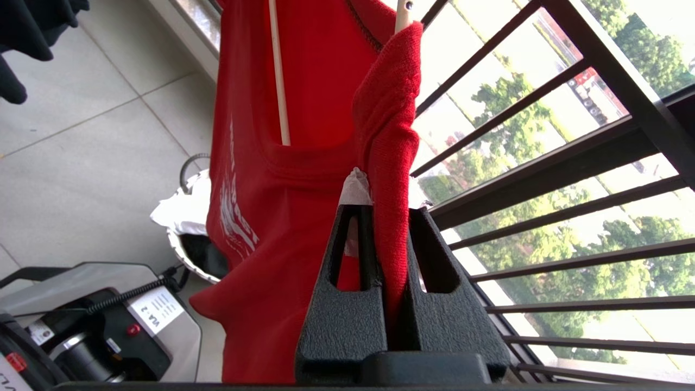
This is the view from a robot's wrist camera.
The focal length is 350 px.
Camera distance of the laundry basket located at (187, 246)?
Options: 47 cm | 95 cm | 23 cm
95 cm
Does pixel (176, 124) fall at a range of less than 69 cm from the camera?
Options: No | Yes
No
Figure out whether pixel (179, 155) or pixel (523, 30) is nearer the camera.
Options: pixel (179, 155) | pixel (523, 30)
pixel (523, 30)
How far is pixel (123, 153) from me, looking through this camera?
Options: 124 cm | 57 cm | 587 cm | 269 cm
124 cm
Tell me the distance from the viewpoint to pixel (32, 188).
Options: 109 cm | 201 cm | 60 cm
109 cm
